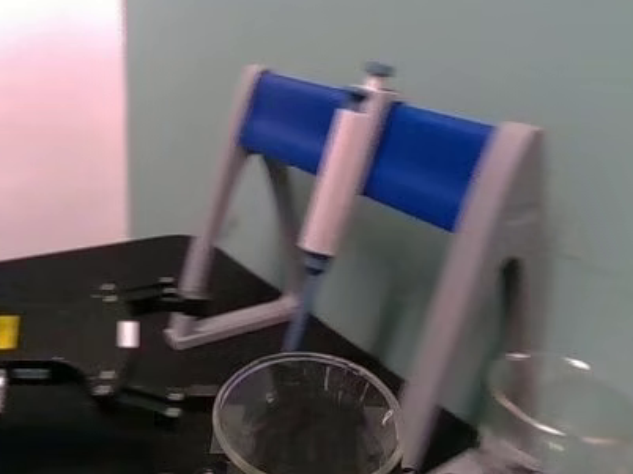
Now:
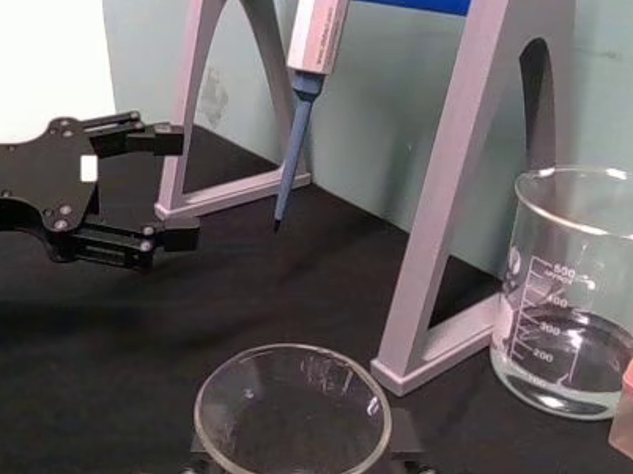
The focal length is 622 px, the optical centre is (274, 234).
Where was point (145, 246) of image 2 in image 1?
[170, 411]
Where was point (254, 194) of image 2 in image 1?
[259, 323]
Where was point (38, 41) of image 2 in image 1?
[64, 144]
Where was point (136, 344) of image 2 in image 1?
out of view
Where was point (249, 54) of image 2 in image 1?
[262, 188]
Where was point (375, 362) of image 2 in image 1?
out of view
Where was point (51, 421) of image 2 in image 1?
out of view
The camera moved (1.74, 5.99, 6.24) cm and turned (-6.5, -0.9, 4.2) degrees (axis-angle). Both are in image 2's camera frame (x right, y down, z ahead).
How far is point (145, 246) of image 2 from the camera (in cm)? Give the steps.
Same point in image 1: (170, 411)
Lens distortion: small
With the camera's turn undone = (170, 411) rotated by (6.5, 0.9, -4.2) degrees = (193, 343)
Parallax in y = 343 − 246 = 97 px
Pixels from centre = 343 − 234 = 109 px
Depth = (focal length × move down − pixels from centre × move ahead) / parallax = (622 × 5.99 − 109 × 6.24) / 97 = (3725.78 − 680.16) / 97 = 3045.62 / 97 = 31.4 cm
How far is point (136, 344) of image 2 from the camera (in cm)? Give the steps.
Same point in image 1: out of view, so can't triangulate
Depth ≈ 40.4 cm
